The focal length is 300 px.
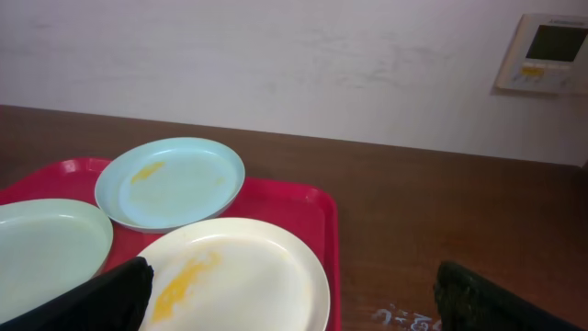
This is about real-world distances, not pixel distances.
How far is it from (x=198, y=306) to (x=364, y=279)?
167 millimetres

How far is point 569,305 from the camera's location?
0.989 ft

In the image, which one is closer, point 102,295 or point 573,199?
point 102,295

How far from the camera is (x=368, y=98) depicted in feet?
1.93

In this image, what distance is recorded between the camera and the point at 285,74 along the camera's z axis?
0.58m

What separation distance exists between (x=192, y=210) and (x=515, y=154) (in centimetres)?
64.5

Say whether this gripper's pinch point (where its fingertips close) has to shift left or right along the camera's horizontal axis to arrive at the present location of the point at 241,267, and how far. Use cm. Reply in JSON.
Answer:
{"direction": "left", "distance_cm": 5.2}

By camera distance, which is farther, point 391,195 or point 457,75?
point 457,75

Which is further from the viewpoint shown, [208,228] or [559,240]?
[559,240]

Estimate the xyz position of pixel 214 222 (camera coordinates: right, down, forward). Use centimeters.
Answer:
(-8.6, 6.6, 33.4)

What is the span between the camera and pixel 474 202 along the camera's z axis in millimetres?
457

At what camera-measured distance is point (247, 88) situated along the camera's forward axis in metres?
0.60

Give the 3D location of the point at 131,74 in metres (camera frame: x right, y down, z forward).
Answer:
(-0.324, -0.181, 0.601)

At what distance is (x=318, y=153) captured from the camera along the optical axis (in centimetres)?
56.6

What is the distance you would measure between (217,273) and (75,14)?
57.3 centimetres

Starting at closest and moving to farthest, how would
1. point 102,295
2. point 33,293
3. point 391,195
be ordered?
point 102,295, point 33,293, point 391,195

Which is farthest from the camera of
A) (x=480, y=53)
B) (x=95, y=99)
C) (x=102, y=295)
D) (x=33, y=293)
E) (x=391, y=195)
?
(x=95, y=99)

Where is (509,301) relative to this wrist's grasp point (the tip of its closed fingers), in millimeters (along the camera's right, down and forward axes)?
(49, -4, -29)

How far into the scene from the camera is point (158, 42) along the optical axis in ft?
1.86

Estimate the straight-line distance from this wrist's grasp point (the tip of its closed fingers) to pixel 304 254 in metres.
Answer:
0.22

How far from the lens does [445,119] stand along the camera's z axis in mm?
596

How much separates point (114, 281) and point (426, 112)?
61.9cm

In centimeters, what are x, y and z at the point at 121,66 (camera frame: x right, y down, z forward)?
(-34.1, -19.6, 59.4)

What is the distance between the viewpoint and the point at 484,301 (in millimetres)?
71

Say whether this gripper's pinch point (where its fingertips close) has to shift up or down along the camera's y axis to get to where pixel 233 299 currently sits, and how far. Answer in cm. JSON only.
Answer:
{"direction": "down", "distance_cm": 9.1}

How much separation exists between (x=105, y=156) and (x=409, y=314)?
498 mm

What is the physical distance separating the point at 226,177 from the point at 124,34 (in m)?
0.38
